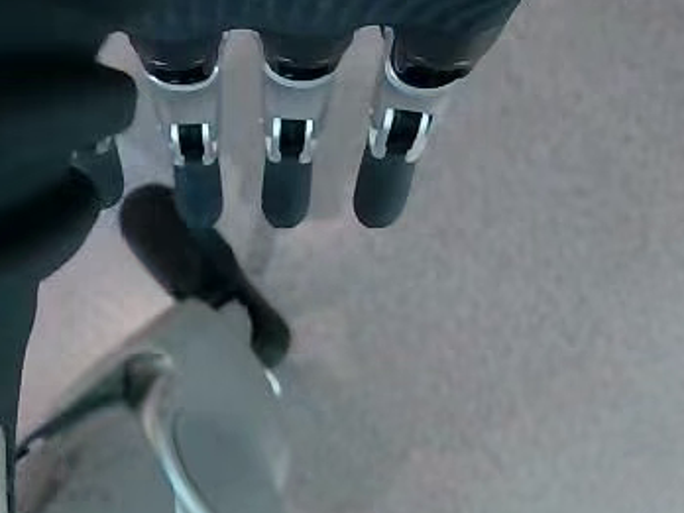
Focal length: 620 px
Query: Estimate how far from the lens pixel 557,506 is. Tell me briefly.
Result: The depth of pixel 557,506 is 59.0 cm.
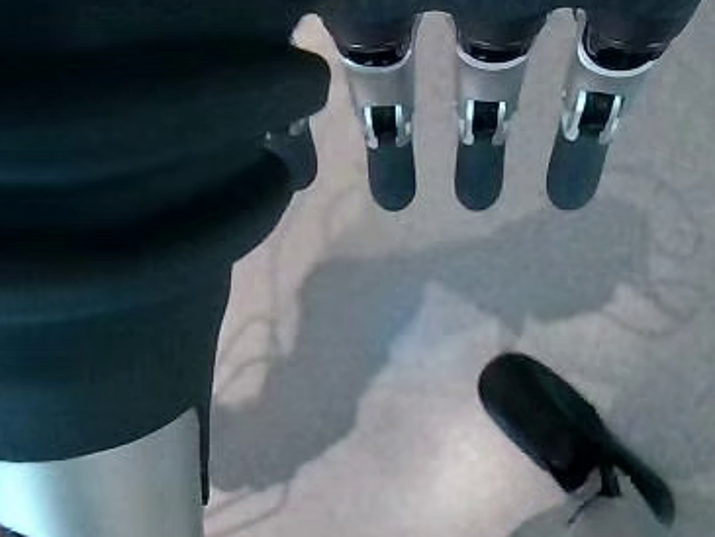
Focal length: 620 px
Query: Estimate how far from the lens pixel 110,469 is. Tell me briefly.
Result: The depth of pixel 110,469 is 8.9 cm.
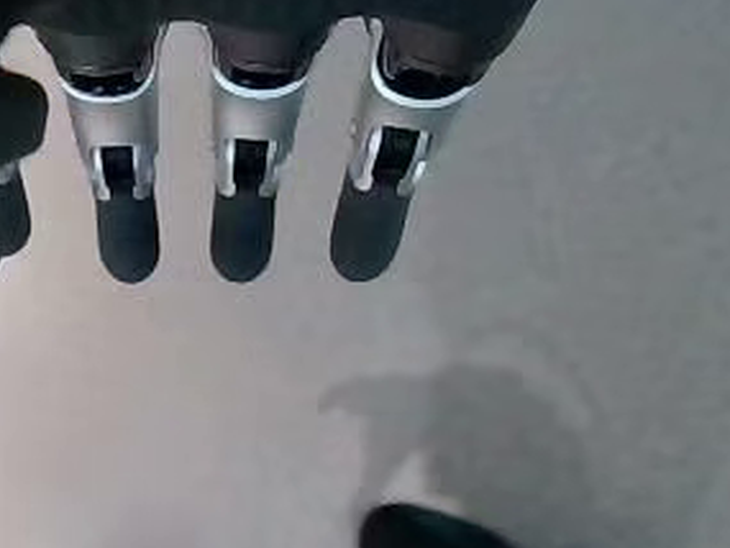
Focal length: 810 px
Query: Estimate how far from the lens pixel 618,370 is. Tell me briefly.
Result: The depth of pixel 618,370 is 66.1 cm.
